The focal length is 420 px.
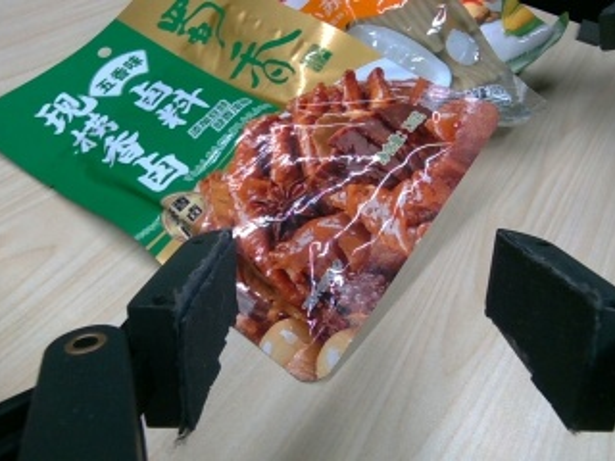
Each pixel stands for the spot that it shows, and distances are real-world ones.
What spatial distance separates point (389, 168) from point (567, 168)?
136 mm

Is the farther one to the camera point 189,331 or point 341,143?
point 341,143

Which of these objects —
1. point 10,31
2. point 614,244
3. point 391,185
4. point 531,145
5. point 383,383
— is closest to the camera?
point 383,383

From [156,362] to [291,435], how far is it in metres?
0.091

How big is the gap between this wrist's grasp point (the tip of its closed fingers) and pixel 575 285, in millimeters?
52

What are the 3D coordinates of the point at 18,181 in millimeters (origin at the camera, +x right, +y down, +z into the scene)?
(-143, -24, 211)

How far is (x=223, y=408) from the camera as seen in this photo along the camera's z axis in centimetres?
14.9

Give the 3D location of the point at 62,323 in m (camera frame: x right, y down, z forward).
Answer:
(-0.096, 0.036, 0.166)

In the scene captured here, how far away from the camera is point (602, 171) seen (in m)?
0.248

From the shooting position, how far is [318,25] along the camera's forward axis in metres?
0.228

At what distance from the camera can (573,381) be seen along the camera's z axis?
0.071m

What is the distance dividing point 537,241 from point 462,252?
4.46 inches

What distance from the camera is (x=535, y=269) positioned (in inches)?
3.19

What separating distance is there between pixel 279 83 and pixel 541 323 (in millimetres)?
183

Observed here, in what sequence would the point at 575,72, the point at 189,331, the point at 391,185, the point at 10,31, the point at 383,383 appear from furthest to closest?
the point at 575,72 > the point at 10,31 > the point at 391,185 > the point at 383,383 > the point at 189,331

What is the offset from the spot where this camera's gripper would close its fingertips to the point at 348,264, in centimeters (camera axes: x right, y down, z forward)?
(0.2, 0.8, 6.3)

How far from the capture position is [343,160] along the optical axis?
0.635ft

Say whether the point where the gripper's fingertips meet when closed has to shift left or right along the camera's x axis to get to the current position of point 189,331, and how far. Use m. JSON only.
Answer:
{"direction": "left", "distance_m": 0.035}

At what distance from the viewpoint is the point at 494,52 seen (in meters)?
0.260

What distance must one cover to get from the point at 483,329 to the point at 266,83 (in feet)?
0.537

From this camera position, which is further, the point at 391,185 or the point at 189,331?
the point at 391,185

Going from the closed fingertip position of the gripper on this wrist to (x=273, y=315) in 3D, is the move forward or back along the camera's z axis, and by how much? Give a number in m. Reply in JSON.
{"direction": "forward", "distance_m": 0.058}

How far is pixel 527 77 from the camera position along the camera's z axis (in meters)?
0.313

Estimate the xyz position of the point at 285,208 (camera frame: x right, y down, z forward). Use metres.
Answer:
(-0.009, -0.010, 0.184)

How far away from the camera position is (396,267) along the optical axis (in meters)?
0.175

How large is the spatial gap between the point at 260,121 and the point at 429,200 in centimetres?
9.1

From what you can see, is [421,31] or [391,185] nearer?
[391,185]
